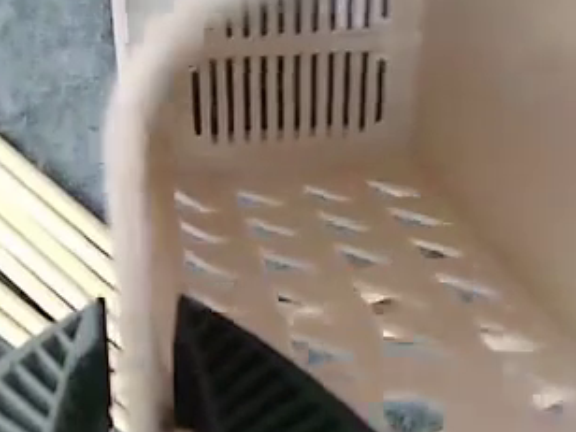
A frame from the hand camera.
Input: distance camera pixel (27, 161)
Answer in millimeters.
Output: 233
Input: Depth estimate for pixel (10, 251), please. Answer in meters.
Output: 0.231
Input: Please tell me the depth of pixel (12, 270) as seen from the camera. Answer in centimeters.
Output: 23.1
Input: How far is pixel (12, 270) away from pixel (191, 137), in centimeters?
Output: 6.4
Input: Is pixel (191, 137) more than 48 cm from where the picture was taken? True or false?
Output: False.
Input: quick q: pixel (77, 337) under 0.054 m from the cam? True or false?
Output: False.
